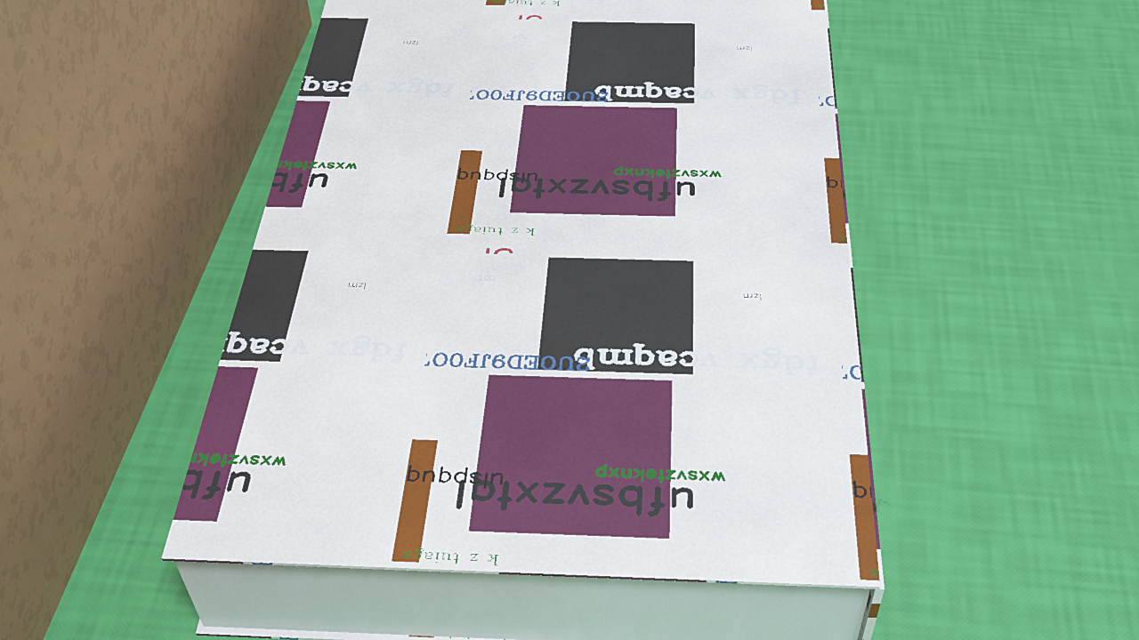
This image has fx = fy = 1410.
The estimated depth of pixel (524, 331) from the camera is 37 cm.
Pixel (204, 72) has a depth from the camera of 42 cm.
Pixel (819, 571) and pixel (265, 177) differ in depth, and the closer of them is pixel (819, 571).
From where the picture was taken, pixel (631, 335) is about 37 cm away.
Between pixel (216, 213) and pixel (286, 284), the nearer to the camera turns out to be pixel (286, 284).
